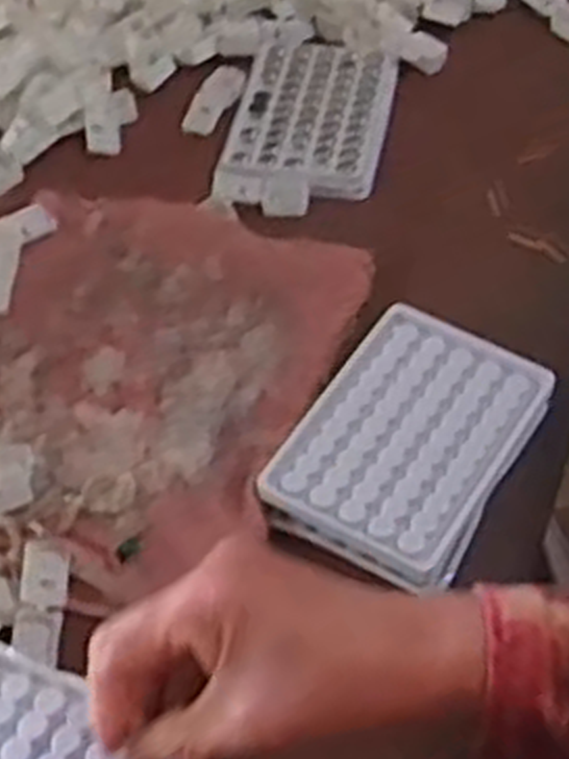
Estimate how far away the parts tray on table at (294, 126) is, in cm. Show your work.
Edge pixels: (229, 127), (389, 127)
True span ≈ 9.8 cm
Span in pixels = 389 − 229 = 160 px
Focal length ≈ 1170 px
Depth = focal length × true span / span in pixels = 1170 × 9.8 / 160 = 71.7 cm
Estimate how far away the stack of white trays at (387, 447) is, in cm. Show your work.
Edge pixels: (466, 331), (338, 558)
True span ≈ 12.7 cm
Span in pixels = √((466 − 338)² + (558 − 331)²) = 261 px
Depth = focal length × true span / span in pixels = 1170 × 12.7 / 261 = 56.9 cm
